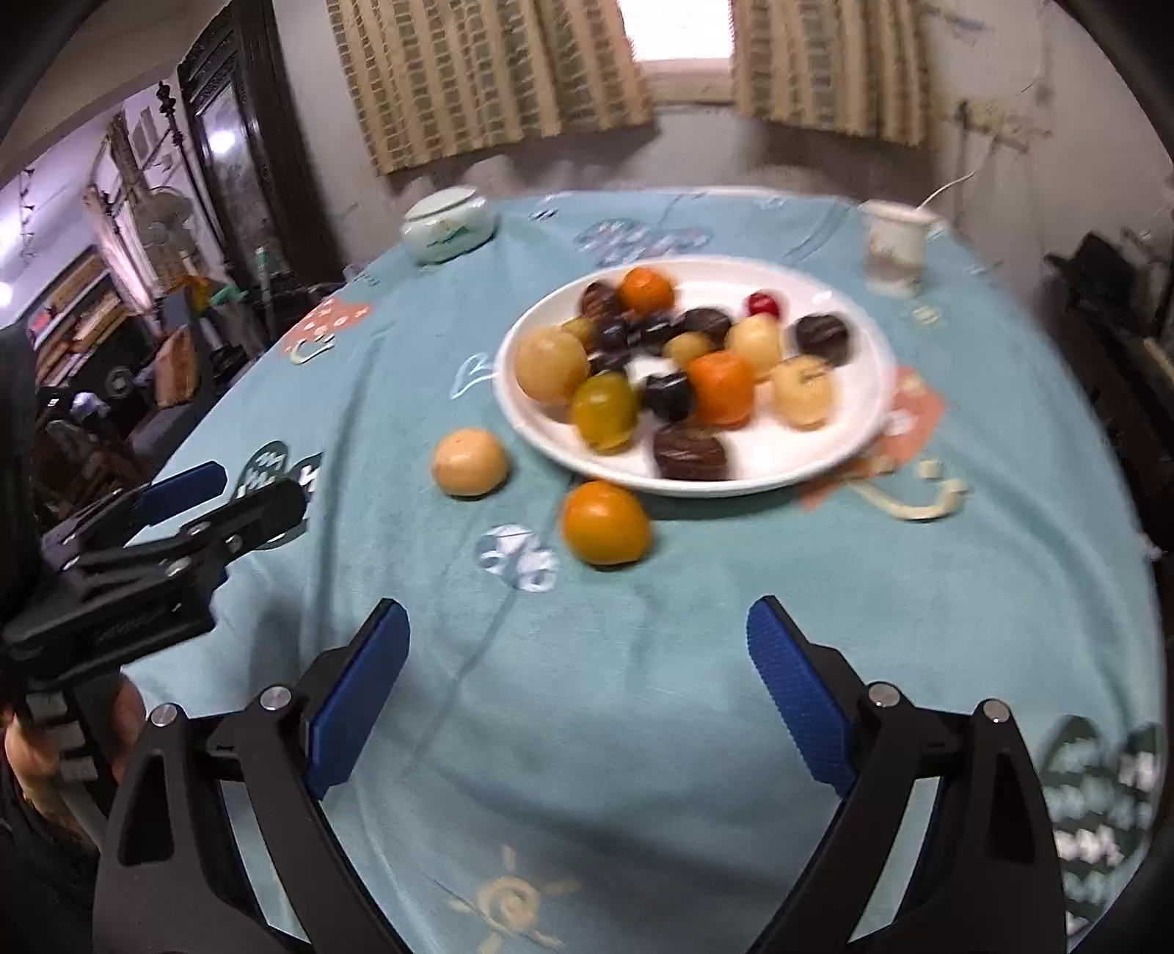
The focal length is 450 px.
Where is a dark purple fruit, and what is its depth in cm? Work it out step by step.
Position in the image: (670, 398)
Endpoints: (643, 402), (695, 394)
Size in the image = √((695 - 643)² + (402 - 394)²) = 53 px
True size ≈ 2.8 cm
Distance from the camera = focal length × true size / size in the image = 450 × 2.8 / 53 = 23.8 cm
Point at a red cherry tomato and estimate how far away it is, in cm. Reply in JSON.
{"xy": [760, 303], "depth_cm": 29.3}
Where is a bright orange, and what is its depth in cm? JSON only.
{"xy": [723, 379], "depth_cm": 23.2}
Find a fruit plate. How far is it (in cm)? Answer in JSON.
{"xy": [772, 455], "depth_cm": 23.1}
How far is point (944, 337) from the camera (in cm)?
26.5
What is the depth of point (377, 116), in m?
0.927
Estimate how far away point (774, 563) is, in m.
0.193
